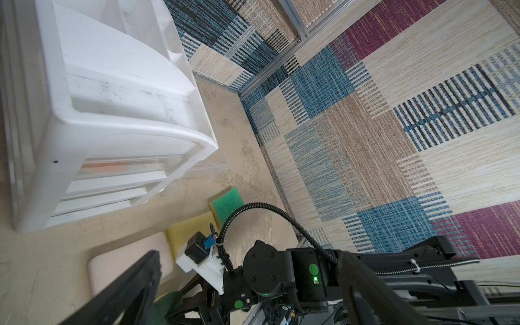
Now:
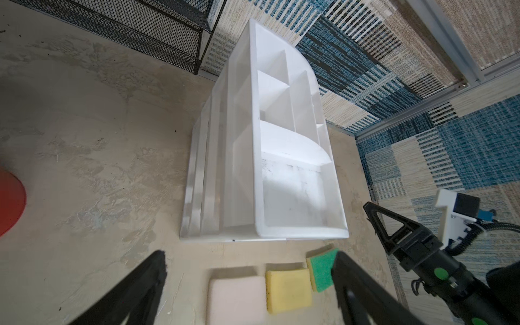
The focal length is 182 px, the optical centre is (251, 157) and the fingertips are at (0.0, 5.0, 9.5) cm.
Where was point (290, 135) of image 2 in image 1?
[118, 36]
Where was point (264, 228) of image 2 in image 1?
[70, 112]
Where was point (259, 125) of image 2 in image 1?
[51, 4]
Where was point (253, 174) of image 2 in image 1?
[42, 52]
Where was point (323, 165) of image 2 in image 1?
[189, 93]
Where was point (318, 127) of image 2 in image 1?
[173, 55]
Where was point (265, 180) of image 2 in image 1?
[110, 102]
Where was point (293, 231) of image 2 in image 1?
[125, 122]
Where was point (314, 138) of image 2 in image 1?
[162, 54]
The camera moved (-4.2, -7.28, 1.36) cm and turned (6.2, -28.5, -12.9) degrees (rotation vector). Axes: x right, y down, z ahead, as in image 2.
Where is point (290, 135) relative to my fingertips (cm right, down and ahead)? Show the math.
In image 1: (118, 36)
Lens distortion: small, but non-square pixels can throw off triangulation
Depth by eye: about 19.3 cm
Right of the camera = (x - centre x) * depth / focal length = (290 - 251) * 19.3 / 182 = 4.1 cm
Down from the camera = (y - centre y) * depth / focal length = (135 - 157) * 19.3 / 182 = -2.3 cm
Offset = (right, down, depth) - fingertips = (4.1, -2.3, 19.3) - (0.0, 5.0, 9.5) = (4.1, -7.3, 9.8) cm
Would closing now pinch that exact spot? no
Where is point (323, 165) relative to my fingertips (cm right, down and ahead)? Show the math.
In image 1: (189, 93)
Lens distortion: small, but non-square pixels can throw off triangulation
Depth by eye: about 27.1 cm
Right of the camera: about 10.7 cm
Down from the camera: about 1.0 cm
Offset = (right, down, depth) - fingertips = (10.7, 1.0, 27.1) - (0.0, 5.0, 9.5) = (10.7, -4.0, 17.6) cm
Would closing now pinch that exact spot? no
